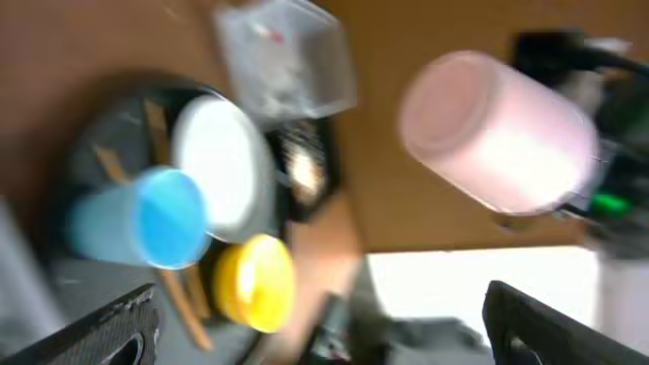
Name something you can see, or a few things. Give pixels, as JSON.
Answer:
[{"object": "cup", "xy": [497, 131]}]

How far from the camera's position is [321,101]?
0.619m

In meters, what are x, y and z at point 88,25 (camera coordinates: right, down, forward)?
(-0.211, -0.140, 0.290)

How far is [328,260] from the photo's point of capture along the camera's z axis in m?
0.605

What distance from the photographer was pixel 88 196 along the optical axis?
258 mm

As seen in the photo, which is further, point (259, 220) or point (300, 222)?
point (300, 222)

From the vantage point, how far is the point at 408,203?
75.8cm

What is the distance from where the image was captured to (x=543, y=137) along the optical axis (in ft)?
0.600

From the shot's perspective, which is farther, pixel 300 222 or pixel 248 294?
pixel 300 222

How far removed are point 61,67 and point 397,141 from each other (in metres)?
0.583

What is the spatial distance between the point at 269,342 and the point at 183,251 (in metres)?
0.244

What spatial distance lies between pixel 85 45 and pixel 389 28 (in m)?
0.526

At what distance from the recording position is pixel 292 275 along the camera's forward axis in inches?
19.62

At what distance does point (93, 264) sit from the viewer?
0.264 meters

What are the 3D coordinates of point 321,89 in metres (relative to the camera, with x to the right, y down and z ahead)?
(-0.007, -0.179, 0.631)

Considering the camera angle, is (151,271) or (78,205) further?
(151,271)

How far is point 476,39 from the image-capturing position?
0.605m

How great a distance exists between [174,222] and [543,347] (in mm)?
242
